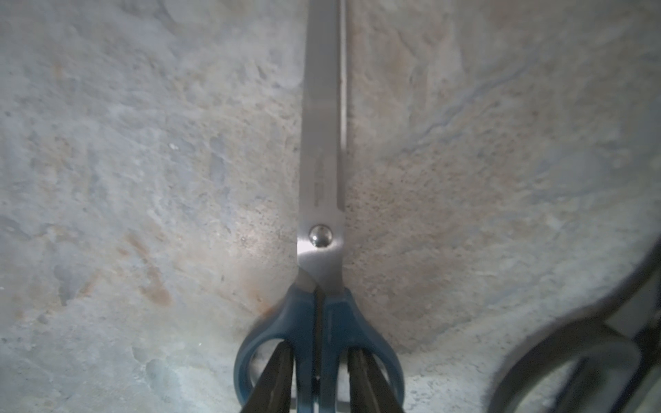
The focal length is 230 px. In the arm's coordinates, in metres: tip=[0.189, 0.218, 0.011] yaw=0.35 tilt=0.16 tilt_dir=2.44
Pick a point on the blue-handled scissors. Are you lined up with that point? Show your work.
Blue-handled scissors: pixel (322, 324)
Where the gripper would land: (324, 346)
Gap right in the image ≈ 0.000 m
Gap up in the image ≈ 0.018 m
Image right, in the arm's axes = (cos(yaw), sin(yaw)) = (cos(0.35), sin(0.35)) = (0.939, 0.343)
Image up, in the arm's axes = (-sin(yaw), cos(yaw)) = (-0.343, 0.939)
Move = gap right × image right + gap up × image up = 0.000 × (0.939, 0.343) + 0.018 × (-0.343, 0.939) = (-0.006, 0.017) m
Target = tip + move = (0.189, 0.218) + (-0.006, 0.017) = (0.183, 0.235) m
Distance to move = √((-0.006)² + 0.017²) = 0.018 m
Lined up (within 0.02 m)? 0.018 < 0.02, so yes
